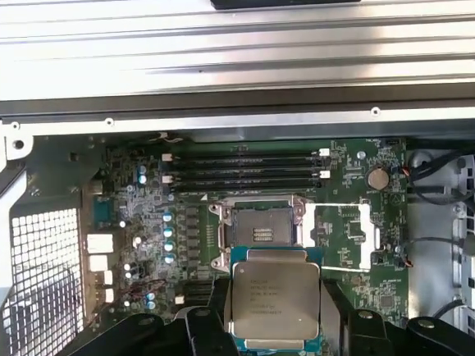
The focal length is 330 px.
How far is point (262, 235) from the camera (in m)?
0.318
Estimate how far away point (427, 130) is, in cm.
30.1
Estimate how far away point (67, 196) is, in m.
0.259
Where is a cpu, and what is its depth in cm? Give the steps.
Position in the image: (274, 301)
Edge pixels: (272, 350), (274, 249)
Apparent size = sqrt((274 - 272)**2 + (350 - 249)**2) = 101 px
Actual size ~ 4.9 cm
Depth = focal length * actual size / apparent size = 330 * 4.9 / 101 = 16.0 cm
